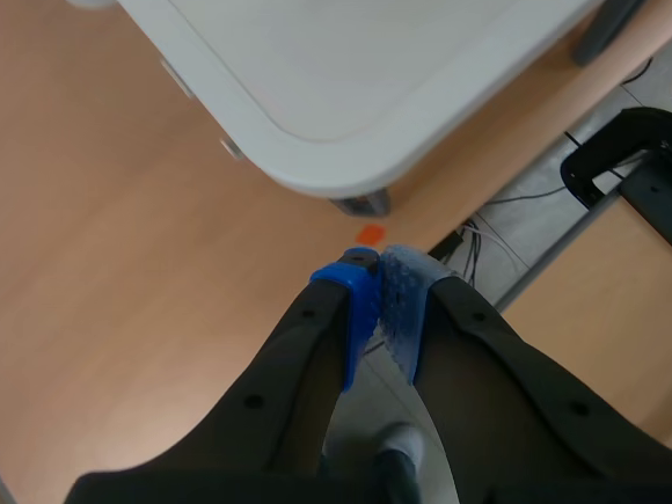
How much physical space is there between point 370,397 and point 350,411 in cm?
6.3

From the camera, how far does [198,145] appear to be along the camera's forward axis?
47.5 centimetres

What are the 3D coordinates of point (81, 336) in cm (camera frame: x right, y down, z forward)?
(-27.1, 9.0, 48.4)

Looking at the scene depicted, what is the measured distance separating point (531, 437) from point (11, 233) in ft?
1.919

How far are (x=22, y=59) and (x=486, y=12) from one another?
53.6 cm

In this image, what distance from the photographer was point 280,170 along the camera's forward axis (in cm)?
21.7

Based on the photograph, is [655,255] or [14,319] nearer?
[655,255]

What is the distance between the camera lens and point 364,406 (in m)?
1.148

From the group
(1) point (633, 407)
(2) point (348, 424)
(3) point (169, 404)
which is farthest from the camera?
(2) point (348, 424)

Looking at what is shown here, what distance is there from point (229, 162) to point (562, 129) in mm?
320

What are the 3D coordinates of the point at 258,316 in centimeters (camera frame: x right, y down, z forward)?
(-7.7, 6.5, 45.5)

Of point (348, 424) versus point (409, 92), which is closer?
point (409, 92)

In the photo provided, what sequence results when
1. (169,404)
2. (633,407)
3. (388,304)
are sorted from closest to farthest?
(388,304) → (633,407) → (169,404)

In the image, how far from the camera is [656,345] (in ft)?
1.226

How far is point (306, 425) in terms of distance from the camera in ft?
0.260

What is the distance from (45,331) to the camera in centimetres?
48.9

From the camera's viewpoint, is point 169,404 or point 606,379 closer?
point 606,379

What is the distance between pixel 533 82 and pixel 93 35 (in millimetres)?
470

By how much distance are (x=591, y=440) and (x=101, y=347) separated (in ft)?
1.677

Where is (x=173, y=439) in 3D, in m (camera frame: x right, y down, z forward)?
(-0.167, 0.192, 0.465)

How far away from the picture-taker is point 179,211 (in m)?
0.475

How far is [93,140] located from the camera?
19.54 inches

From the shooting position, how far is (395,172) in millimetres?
225
